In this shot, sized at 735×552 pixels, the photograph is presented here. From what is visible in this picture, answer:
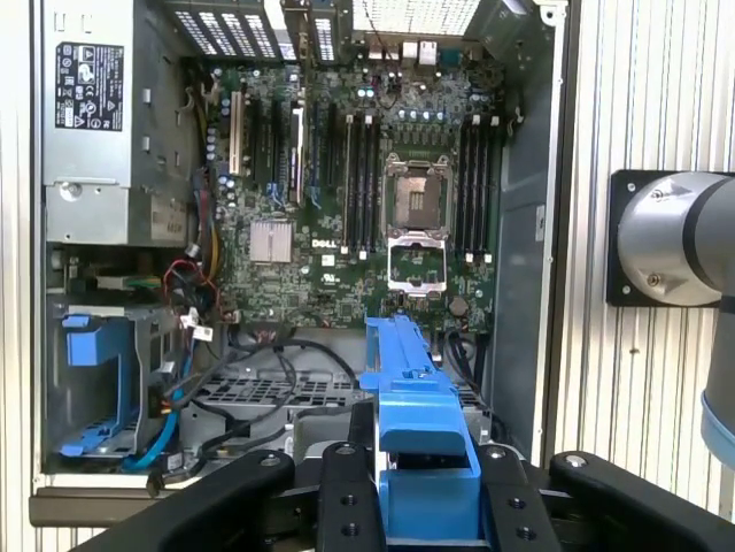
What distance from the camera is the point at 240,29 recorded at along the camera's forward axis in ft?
1.388

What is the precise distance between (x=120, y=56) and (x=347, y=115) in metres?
0.215

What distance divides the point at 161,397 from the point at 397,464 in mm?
259

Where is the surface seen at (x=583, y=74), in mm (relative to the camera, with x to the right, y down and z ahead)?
(255, -244, 529)

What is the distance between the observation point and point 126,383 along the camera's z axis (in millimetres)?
412

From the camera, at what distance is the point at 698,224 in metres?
0.436

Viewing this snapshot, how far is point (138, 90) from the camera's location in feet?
1.173

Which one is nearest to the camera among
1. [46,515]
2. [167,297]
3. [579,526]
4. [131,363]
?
[579,526]

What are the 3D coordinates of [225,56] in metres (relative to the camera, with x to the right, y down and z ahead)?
(-0.152, -0.242, 0.485)

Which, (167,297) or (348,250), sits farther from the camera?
(348,250)

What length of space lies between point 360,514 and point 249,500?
0.026m

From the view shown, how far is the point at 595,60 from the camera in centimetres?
52.9

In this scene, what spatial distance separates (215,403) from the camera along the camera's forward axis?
440mm

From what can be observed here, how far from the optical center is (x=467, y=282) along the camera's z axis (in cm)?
51.6

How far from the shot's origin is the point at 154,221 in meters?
0.400

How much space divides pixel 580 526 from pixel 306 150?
40.1 cm

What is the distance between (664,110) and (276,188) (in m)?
0.466

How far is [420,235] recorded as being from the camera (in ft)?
1.650

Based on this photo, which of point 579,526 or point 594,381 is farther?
point 594,381

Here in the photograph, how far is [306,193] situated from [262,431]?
25.0 cm

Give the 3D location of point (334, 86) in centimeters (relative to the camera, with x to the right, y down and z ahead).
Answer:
(-3.5, -21.4, 49.7)

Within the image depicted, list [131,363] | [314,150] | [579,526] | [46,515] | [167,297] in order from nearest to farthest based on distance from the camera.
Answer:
[579,526] → [46,515] → [131,363] → [167,297] → [314,150]

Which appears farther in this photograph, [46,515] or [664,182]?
[664,182]
